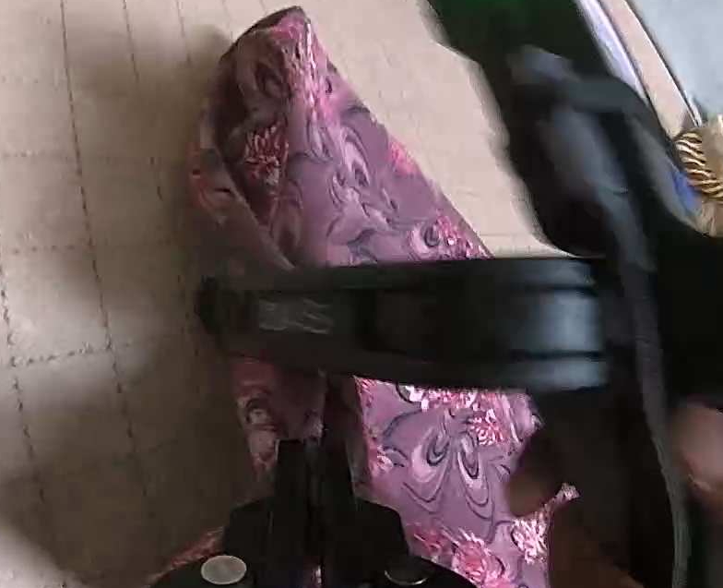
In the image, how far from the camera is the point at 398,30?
0.47 metres

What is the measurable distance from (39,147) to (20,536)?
14.1cm

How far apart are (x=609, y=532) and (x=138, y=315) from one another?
0.17 meters

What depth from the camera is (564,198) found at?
69mm

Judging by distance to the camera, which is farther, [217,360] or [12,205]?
[217,360]

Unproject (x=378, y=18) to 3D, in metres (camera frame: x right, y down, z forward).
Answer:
(0.019, -0.240, 0.455)

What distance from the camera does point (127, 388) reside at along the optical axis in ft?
0.60

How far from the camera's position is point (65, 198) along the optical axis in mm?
189

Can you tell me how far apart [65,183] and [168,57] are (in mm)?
100

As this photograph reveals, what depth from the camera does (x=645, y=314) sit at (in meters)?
0.07

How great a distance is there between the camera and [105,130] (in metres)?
0.21

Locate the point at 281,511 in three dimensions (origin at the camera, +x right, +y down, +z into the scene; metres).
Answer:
(-0.013, 0.038, 0.093)

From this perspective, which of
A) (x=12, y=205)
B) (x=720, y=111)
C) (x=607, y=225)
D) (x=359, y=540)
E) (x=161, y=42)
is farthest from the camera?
(x=720, y=111)

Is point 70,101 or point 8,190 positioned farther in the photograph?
point 70,101

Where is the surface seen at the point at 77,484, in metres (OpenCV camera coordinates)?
(-0.090, 0.061, 0.159)

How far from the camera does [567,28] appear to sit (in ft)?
0.24

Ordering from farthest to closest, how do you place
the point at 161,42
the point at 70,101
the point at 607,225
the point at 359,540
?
the point at 161,42
the point at 70,101
the point at 359,540
the point at 607,225

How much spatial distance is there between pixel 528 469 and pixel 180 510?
130mm

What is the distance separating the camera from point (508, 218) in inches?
19.16

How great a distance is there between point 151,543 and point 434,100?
41.1 cm

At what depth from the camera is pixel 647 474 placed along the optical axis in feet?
0.27

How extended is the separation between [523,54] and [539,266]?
0.03 metres

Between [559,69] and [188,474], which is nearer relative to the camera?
[559,69]
